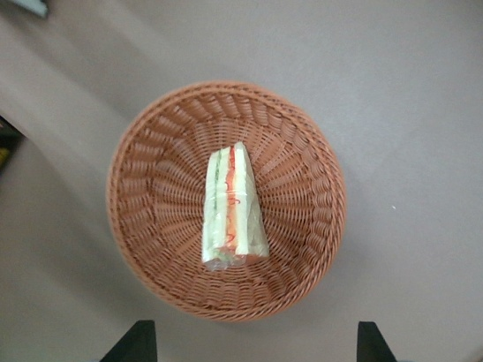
lateral/vertical alignment correction for the sandwich
A rough figure will do. 2 inches to the left and 1 inch up
how about the basket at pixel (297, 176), up or down from the gripper axis in the gripper cam? up
Is the basket leftward or rightward of the gripper? right
